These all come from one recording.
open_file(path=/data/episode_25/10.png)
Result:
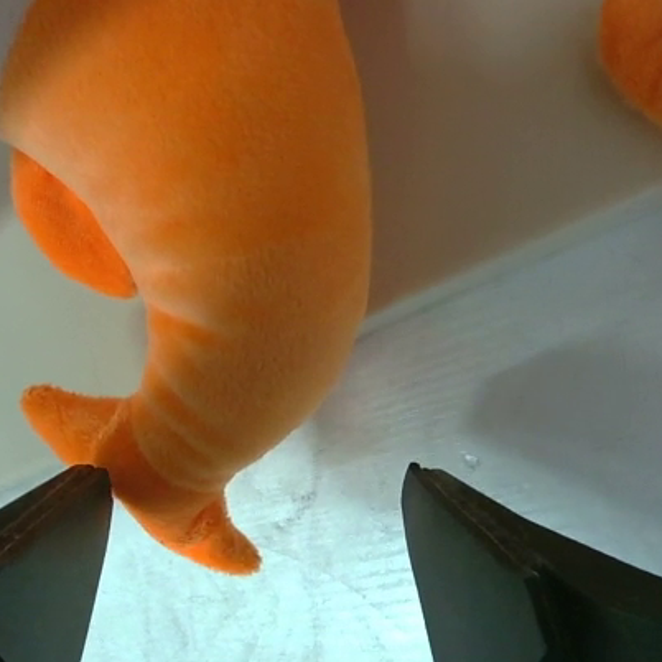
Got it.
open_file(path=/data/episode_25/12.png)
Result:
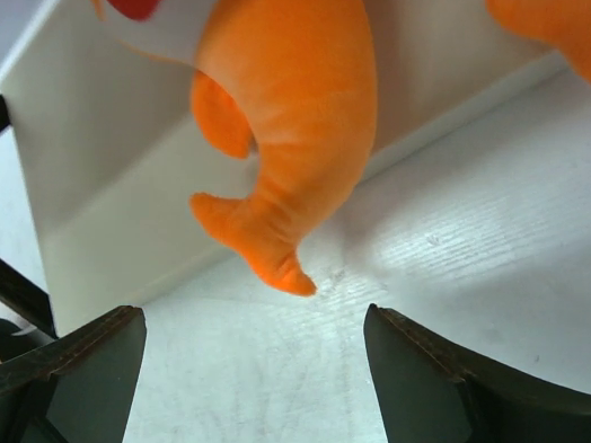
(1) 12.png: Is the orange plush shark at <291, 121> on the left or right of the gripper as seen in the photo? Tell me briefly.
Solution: Right, that's it.
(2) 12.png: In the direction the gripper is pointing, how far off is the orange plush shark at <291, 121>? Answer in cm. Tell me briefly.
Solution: 6.7 centimeters or so.
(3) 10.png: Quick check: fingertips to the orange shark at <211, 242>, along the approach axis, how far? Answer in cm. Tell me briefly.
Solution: The orange shark at <211, 242>: 1.1 centimeters.
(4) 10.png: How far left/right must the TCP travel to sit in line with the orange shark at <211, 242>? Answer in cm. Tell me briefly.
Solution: 0.5 centimeters left, roughly.
